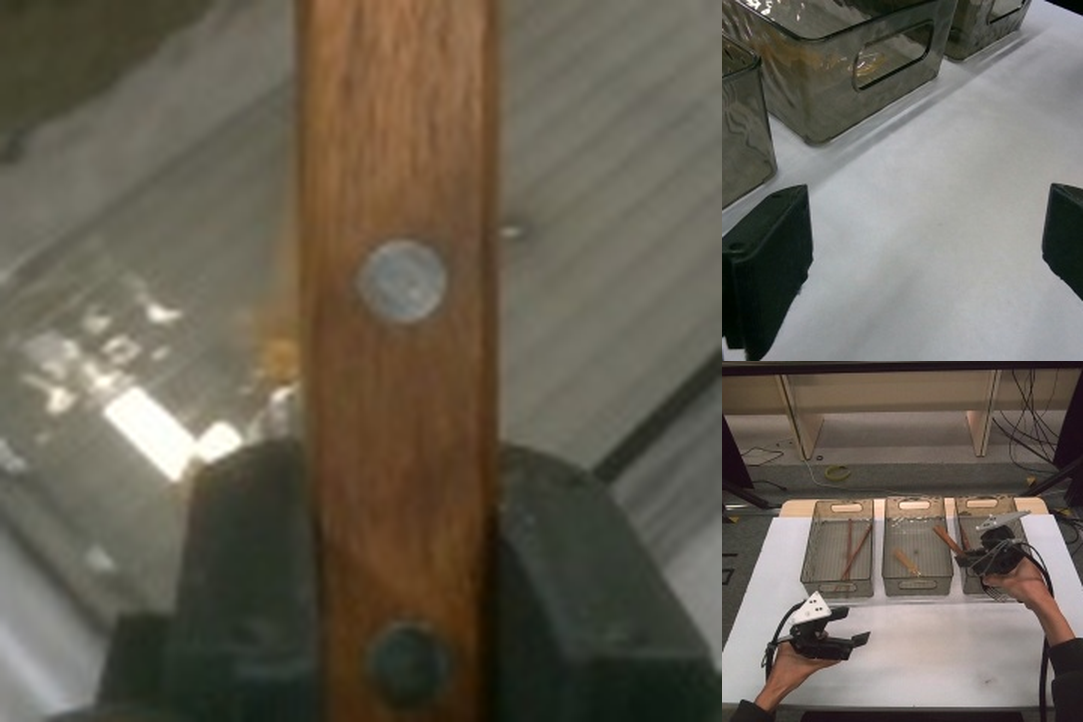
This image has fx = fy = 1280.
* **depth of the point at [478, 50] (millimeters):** 81
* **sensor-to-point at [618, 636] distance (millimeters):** 69
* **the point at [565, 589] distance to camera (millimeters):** 72
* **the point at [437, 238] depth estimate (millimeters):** 79
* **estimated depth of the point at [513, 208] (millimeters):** 294
